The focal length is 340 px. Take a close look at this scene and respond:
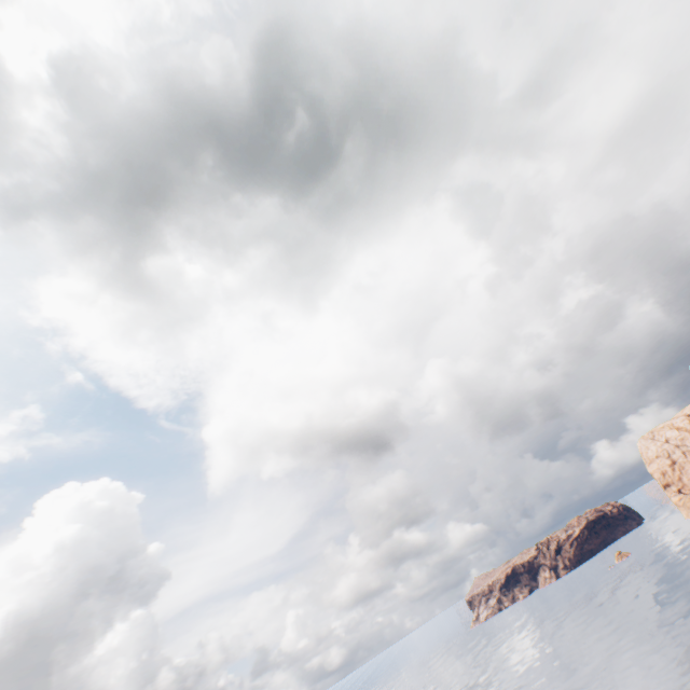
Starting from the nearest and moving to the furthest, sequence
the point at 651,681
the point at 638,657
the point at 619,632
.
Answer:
the point at 651,681 → the point at 638,657 → the point at 619,632

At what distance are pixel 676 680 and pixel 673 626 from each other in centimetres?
1850

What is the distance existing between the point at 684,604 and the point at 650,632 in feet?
30.2

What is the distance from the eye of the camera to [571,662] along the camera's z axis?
70.1 metres

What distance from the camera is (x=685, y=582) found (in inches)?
2881

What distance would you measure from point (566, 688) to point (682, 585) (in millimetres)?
34668

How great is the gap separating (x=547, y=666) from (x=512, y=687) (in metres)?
8.95

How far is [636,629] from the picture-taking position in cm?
6681

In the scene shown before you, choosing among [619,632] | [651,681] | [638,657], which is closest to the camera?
[651,681]

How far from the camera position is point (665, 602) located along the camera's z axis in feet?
230

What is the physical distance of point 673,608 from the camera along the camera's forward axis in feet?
215

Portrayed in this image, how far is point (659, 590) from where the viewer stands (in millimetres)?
77625

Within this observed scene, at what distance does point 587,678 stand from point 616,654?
708 cm

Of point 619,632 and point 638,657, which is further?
point 619,632

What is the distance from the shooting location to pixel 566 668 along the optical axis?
68.9m

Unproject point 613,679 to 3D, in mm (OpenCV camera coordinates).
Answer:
(43053, 53579, 55219)

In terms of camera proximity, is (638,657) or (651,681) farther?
(638,657)

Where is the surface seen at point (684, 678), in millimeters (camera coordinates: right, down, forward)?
(44779, 44067, 45562)

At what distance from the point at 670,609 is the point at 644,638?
9.81 meters

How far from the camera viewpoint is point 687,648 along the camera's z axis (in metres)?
51.2

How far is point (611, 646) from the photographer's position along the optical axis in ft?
218

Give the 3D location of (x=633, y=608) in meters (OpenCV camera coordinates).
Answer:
(64.26, 58.74, 76.88)
